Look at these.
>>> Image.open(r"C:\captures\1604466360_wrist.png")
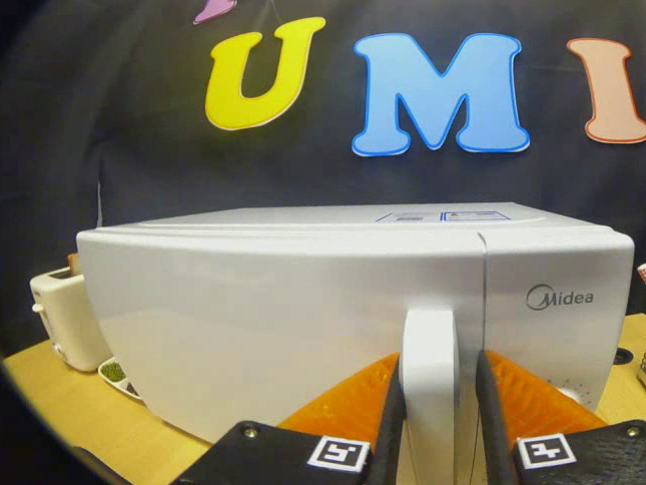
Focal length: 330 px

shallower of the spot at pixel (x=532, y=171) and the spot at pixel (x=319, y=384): spot at pixel (x=319, y=384)
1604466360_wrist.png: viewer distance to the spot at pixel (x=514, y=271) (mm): 116
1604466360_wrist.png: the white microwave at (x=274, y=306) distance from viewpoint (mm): 159
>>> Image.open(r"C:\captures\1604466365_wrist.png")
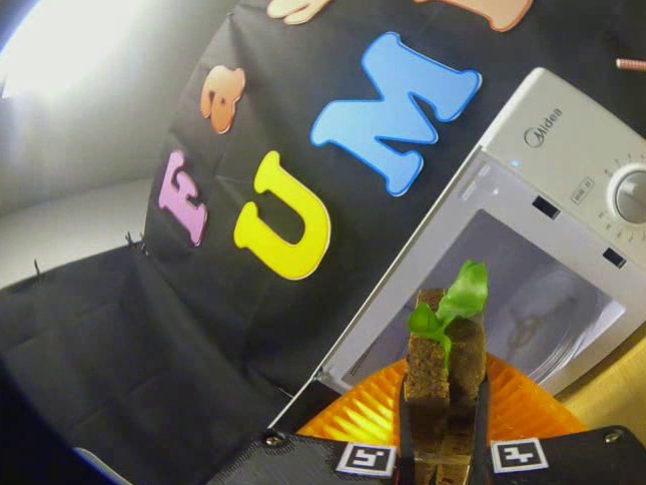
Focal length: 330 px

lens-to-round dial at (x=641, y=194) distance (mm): 133
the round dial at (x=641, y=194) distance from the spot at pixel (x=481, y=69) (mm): 548
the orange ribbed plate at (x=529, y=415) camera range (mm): 71
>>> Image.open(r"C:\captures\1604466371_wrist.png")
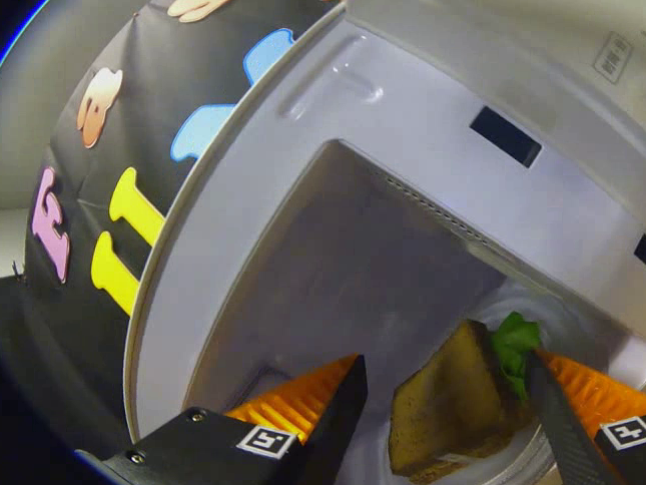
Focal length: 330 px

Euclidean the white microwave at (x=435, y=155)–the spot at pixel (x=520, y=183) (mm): 28
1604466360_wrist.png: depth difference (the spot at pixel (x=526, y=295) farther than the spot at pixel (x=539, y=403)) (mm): 34
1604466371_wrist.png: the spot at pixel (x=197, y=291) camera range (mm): 104
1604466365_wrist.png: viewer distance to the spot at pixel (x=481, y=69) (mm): 523
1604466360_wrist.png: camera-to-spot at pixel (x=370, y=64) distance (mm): 570
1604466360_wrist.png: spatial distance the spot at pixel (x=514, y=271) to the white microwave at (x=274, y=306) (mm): 112
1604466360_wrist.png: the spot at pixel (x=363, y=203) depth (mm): 607
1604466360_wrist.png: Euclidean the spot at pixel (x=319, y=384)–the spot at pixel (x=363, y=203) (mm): 484
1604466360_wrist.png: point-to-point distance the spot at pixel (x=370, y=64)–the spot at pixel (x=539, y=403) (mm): 680
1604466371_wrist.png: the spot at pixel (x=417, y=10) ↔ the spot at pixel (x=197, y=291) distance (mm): 116
